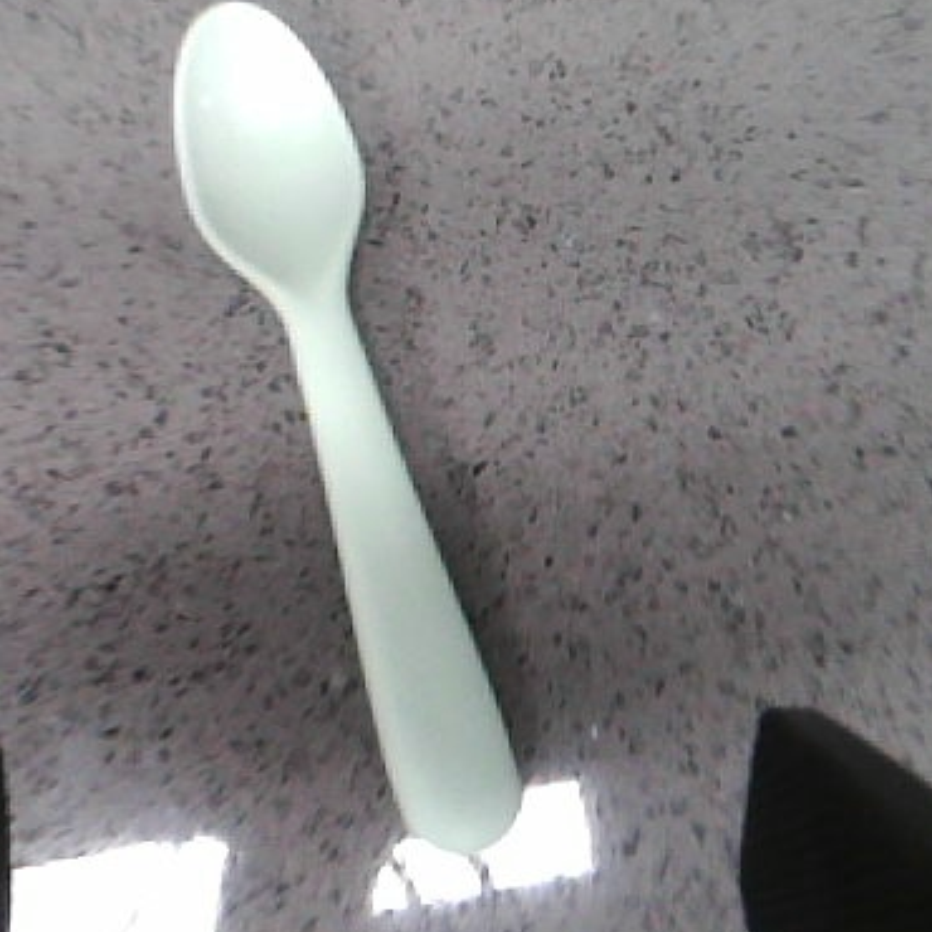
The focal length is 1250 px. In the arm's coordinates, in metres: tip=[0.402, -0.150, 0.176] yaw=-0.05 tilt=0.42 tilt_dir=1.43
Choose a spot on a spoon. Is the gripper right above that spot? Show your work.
Spoon: pixel (268, 162)
Where the gripper would land: (338, 678)
Gap right in the picture ≈ -0.015 m
Gap up in the picture ≈ 0.094 m
Picture right, in the arm's axes = (cos(yaw), sin(yaw)) = (cos(-0.05), sin(-0.05)) = (0.999, -0.050)
Picture up, in the arm's axes = (-sin(yaw), cos(yaw)) = (0.050, 0.999)
Move = gap right × picture right + gap up × picture up = -0.015 × (0.999, -0.050) + 0.094 × (0.050, 0.999) = (-0.010, 0.095) m
Target = tip + move = (0.402, -0.150) + (-0.010, 0.095) = (0.392, -0.055) m
Length of the move = √((-0.010)² + 0.095²) = 0.096 m
Lined up (within 0.02 m)? 0.096 ≥ 0.02, so no
